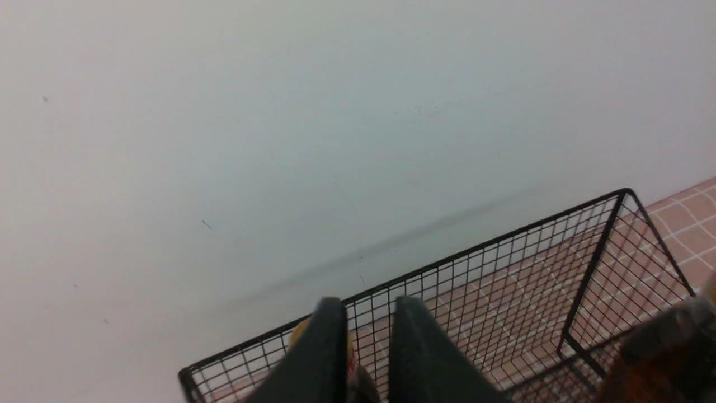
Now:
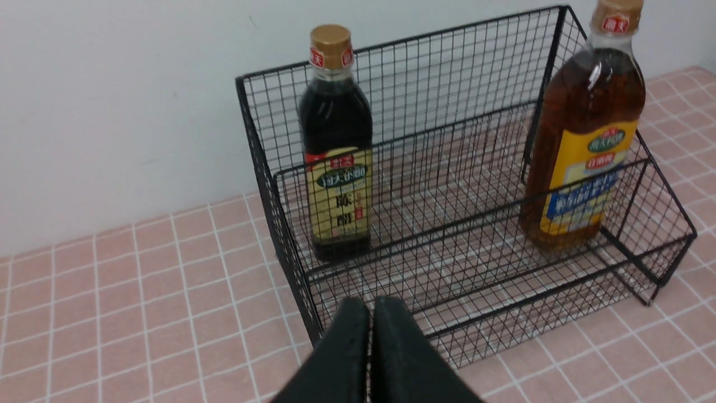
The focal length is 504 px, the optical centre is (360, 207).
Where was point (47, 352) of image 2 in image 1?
out of view
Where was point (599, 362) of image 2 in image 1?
out of view
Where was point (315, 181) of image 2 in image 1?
out of view
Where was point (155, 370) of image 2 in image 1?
out of view
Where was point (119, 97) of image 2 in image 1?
[20, 344]
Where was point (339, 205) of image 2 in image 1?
out of view
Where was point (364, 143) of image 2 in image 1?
out of view
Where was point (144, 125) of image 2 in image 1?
[60, 365]
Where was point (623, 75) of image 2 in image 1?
out of view
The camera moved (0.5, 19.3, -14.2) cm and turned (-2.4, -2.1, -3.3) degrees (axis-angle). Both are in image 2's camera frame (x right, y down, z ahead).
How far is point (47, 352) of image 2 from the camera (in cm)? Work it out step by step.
Match in image 1: out of view, so can't triangulate
Estimated depth ≈ 52.9 cm
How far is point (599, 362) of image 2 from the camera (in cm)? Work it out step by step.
Match in image 1: out of view, so can't triangulate
Estimated depth ≈ 51.1 cm
